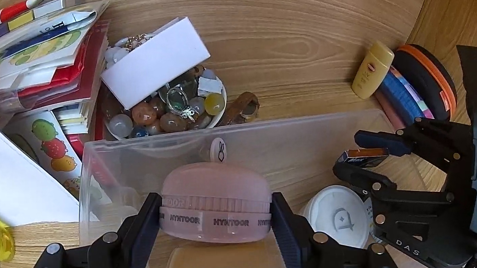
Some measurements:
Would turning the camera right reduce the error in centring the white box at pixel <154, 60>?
no
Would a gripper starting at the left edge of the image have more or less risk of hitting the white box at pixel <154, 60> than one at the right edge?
more
